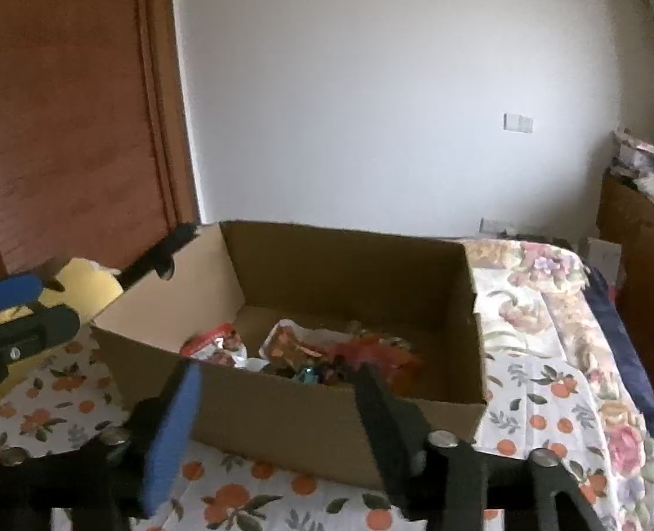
**whats closer to the camera point (40, 91) or point (305, 111)**
Point (40, 91)

**whats closer to the camera point (141, 379) or point (324, 147)**
Point (141, 379)

**whats closer to the camera point (66, 511) or point (215, 20)**
Point (66, 511)

**how far away is point (338, 86) from the camera in this shot
(in centimetres)**
178 centimetres

